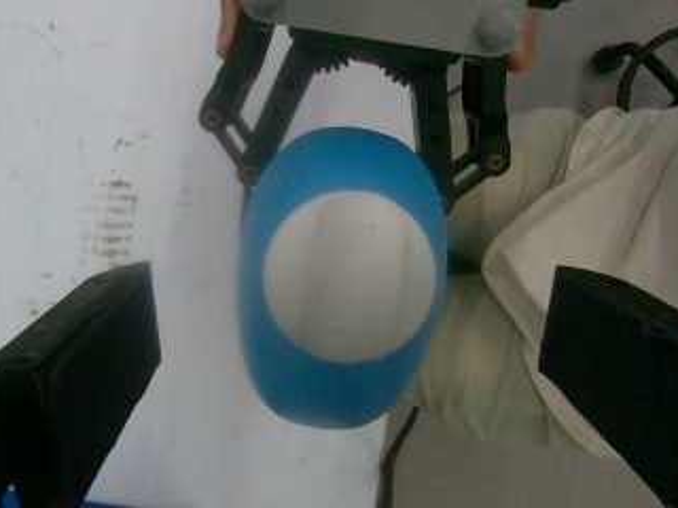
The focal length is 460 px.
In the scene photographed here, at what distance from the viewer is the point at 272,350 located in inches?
4.05

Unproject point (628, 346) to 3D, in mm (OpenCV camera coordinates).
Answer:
(46, 15, 76)

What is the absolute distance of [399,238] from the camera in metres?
0.09

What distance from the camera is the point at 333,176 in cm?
9.7

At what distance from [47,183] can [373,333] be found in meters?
0.36

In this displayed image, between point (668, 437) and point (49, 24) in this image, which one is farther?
point (49, 24)

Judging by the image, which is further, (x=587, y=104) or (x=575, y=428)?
(x=587, y=104)

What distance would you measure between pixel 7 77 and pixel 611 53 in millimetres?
1020

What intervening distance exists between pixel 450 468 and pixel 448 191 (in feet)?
3.11

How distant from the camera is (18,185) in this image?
1.156 ft

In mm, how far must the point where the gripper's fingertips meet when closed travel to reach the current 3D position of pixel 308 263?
25

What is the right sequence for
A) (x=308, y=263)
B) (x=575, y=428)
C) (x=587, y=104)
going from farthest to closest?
(x=587, y=104), (x=575, y=428), (x=308, y=263)

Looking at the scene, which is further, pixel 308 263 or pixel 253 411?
pixel 253 411

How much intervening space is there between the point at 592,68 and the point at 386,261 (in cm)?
109.7

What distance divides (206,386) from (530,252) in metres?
0.30

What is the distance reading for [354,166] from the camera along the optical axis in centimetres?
10.0

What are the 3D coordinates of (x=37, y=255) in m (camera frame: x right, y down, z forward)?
(-0.244, 0.001, 0.353)

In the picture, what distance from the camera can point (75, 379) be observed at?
0.06 meters

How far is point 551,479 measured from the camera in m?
0.98

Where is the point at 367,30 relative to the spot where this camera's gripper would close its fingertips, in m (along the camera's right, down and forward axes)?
(0.007, -0.070, 0.016)

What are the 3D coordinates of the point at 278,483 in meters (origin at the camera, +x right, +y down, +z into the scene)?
(-0.049, 0.183, 0.362)

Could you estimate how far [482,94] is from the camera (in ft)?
0.48

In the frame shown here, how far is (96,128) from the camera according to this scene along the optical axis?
35.7 cm

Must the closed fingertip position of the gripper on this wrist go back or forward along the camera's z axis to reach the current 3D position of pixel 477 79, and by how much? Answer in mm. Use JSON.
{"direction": "forward", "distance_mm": 31}

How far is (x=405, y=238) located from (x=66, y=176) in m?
0.36

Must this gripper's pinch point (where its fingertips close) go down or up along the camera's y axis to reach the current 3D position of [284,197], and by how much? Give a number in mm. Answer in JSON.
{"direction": "up", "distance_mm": 20}

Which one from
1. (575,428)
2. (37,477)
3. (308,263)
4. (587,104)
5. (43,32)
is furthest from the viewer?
(587,104)
